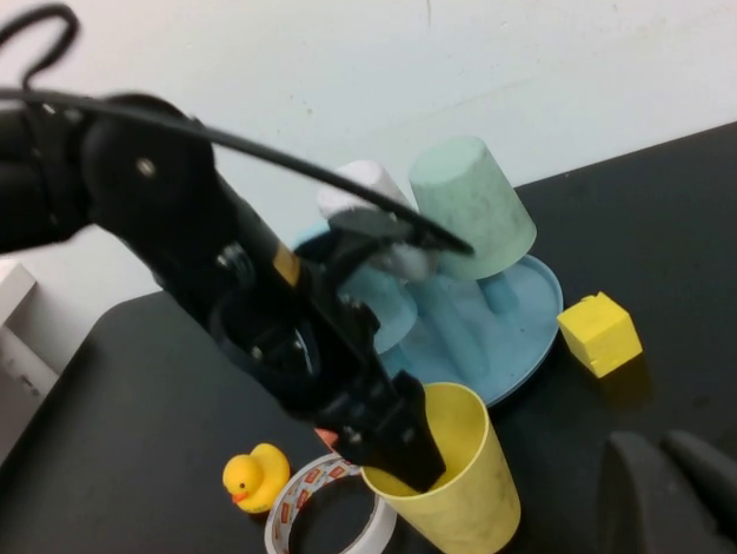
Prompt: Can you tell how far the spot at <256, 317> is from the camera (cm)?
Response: 31.5 cm

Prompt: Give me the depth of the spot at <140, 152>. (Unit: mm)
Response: 265 mm

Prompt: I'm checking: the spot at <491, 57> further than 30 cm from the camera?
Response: Yes

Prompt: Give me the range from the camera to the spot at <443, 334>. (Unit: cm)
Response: 49.0 cm

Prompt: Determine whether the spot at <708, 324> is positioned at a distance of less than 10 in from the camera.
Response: No

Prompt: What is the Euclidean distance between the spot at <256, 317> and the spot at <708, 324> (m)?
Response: 0.307 m

